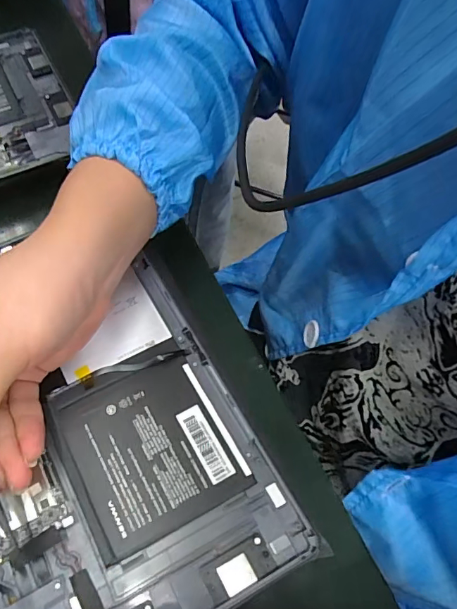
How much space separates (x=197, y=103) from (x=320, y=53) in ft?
0.234

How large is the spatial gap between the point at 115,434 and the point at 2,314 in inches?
3.99

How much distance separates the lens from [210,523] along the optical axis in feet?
0.762

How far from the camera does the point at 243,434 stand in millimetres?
255

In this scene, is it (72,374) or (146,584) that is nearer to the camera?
(146,584)

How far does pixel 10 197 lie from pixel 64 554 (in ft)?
0.903

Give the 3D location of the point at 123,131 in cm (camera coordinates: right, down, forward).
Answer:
(-5.9, -9.3, 23.8)

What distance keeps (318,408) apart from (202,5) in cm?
30.1

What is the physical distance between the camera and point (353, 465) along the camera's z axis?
1.168 feet

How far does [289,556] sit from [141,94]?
258 mm

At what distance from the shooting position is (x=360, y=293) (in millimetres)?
286

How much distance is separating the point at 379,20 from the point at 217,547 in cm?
27.2

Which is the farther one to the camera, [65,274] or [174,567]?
[174,567]

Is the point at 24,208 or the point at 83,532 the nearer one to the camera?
the point at 83,532

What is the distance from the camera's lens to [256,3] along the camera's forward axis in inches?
10.80

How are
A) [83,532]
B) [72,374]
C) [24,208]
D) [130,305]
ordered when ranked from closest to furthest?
[83,532] → [72,374] → [130,305] → [24,208]

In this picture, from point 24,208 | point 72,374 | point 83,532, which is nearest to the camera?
point 83,532

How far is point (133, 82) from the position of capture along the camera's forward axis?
0.244 m

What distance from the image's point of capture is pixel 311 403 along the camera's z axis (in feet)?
1.290

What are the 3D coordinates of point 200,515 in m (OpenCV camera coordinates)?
(-0.017, 0.114, 0.233)

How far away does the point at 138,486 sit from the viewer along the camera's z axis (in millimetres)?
232

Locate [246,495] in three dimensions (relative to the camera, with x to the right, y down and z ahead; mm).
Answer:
(8, 105, 241)

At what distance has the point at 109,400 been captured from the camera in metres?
0.251
